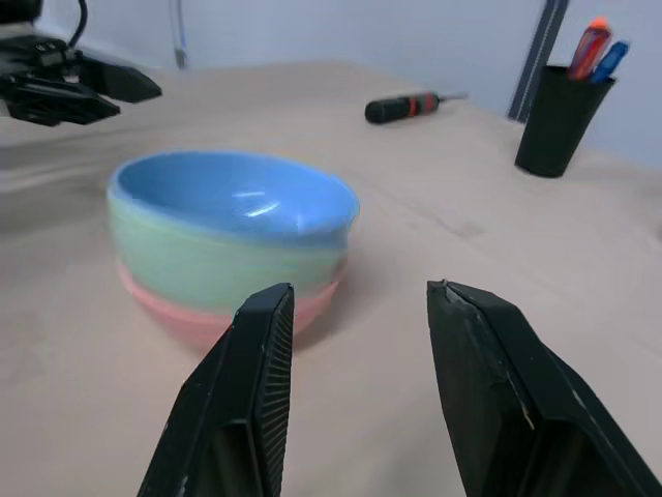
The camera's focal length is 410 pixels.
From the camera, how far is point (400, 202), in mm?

Approximately 408 millimetres

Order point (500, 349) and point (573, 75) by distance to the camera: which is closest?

Point (500, 349)

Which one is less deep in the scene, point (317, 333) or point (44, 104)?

Point (317, 333)

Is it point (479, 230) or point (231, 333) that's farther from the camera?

Point (479, 230)

